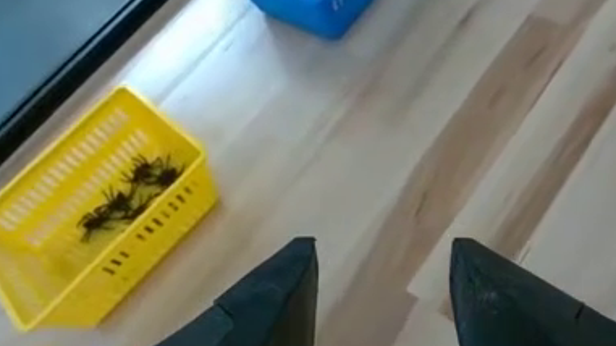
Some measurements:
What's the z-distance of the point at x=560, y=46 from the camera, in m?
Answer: 0.366 m
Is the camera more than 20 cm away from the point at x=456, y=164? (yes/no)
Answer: yes
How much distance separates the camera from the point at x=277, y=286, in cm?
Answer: 8.0 cm
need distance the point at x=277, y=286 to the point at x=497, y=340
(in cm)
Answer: 3.5 cm
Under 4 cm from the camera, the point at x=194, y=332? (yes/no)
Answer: no
